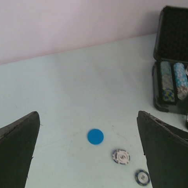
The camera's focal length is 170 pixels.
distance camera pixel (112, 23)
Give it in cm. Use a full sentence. Pixel (112, 23) is at a depth of 73 cm.
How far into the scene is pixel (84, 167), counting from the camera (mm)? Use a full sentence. Pixel (84, 167) is at a depth of 467 mm.
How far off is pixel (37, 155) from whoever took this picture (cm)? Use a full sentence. Pixel (37, 155) is at a depth of 48 cm.
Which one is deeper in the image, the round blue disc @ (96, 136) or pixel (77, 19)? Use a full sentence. When pixel (77, 19) and the round blue disc @ (96, 136) are compared by camera distance, the farther is pixel (77, 19).
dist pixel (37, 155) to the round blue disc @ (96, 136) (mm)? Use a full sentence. The 3D distance between pixel (37, 155) and the round blue disc @ (96, 136) comes to 180 mm.
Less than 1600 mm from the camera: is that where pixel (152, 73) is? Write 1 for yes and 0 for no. 1
